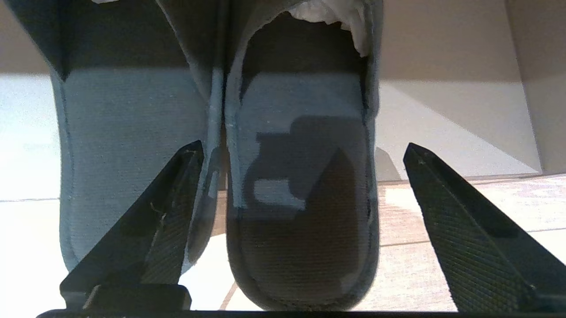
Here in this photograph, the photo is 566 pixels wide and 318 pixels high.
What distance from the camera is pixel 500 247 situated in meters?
0.072

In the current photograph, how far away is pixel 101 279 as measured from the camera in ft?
0.206

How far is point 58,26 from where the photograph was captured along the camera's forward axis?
0.155m

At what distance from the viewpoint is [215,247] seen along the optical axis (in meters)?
0.223

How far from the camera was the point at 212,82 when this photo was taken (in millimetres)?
159

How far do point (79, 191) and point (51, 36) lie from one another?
0.279 ft

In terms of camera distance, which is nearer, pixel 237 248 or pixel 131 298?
pixel 131 298

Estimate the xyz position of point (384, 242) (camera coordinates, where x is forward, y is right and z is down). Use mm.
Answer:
(252, 89, 73)

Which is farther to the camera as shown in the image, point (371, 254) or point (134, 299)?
point (371, 254)

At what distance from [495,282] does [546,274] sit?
1.1 cm

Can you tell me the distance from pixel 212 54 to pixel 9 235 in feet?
0.642

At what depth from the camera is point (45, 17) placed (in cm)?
14.8

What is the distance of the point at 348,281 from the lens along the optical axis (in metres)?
0.131

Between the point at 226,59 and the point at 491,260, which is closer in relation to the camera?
the point at 491,260

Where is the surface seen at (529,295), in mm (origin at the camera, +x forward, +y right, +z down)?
(63, 55, 30)

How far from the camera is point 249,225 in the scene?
130mm

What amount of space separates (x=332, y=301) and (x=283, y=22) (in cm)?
14.7

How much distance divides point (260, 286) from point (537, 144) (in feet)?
0.731

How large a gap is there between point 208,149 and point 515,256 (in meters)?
0.132

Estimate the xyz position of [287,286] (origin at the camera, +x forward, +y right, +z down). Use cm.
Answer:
(12.5, 0.2, 5.6)

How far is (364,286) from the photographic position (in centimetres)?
13.2
